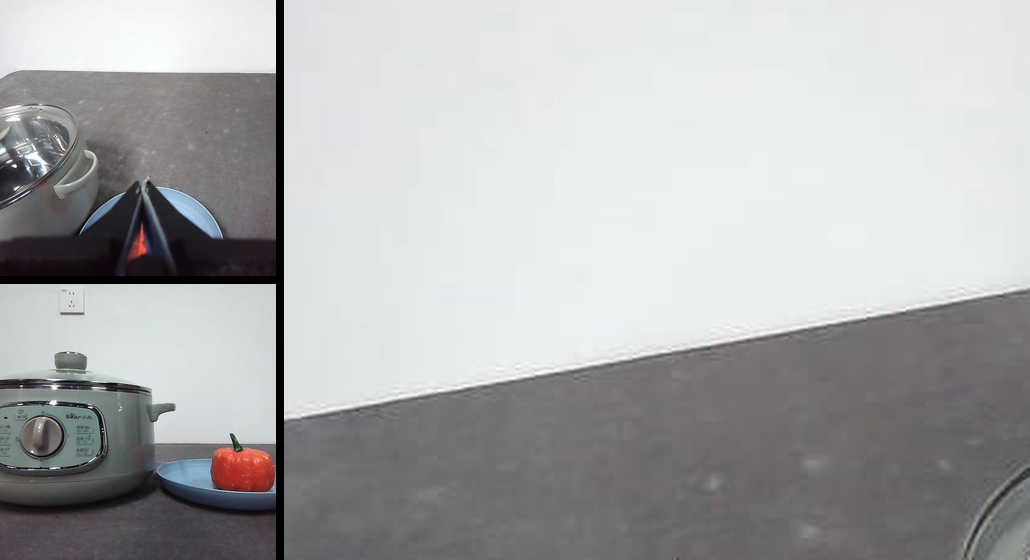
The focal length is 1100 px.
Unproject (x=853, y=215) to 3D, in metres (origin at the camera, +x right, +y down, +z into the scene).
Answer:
(0.149, -0.049, 0.843)

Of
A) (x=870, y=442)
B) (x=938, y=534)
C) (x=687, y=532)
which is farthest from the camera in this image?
(x=870, y=442)

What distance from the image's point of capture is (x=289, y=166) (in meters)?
0.79

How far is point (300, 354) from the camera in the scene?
2.767ft

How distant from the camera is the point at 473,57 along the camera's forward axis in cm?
77.8

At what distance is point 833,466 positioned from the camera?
0.67 metres

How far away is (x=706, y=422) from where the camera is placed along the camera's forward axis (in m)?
0.75

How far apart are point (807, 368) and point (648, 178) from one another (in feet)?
0.59

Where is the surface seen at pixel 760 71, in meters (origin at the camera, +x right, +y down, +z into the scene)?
(0.074, -0.146, 0.798)

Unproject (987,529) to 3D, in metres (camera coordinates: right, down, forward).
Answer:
(0.115, 0.087, 0.372)

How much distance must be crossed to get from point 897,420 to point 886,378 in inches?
2.25

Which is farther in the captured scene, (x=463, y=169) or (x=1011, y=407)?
(x=463, y=169)

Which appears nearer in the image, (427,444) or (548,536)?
(548,536)

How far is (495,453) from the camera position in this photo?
0.76 m

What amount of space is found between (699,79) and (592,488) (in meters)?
0.30

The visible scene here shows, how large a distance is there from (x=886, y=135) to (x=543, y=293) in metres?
0.28

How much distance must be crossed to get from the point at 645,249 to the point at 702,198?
0.187 feet

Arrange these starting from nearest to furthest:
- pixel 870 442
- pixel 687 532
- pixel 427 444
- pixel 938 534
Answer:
pixel 938 534 → pixel 687 532 → pixel 870 442 → pixel 427 444

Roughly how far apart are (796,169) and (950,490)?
29.2cm

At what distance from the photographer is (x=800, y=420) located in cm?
73.5

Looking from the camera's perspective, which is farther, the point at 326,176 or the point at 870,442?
the point at 326,176

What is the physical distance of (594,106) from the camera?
2.615ft

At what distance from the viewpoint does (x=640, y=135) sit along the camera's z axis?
808mm
